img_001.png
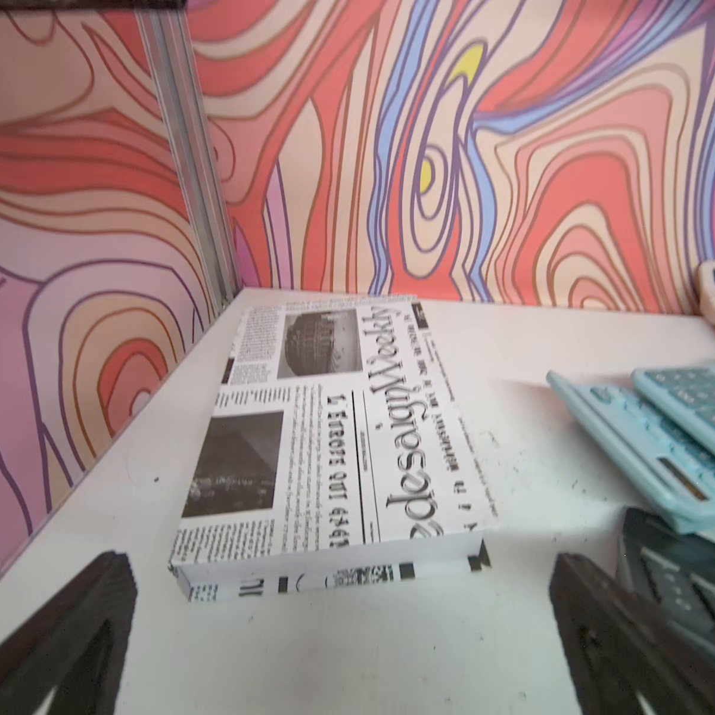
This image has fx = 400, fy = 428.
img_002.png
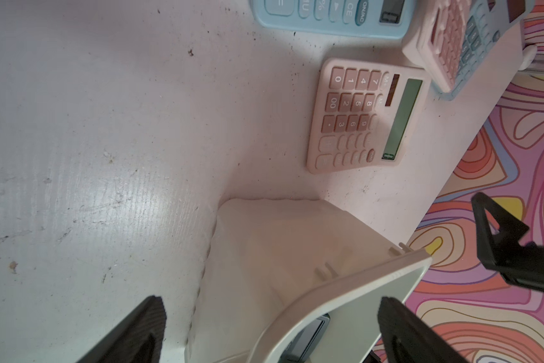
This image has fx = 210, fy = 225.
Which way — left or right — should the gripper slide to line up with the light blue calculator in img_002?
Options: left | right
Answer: right
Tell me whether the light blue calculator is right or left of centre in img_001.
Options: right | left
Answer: right
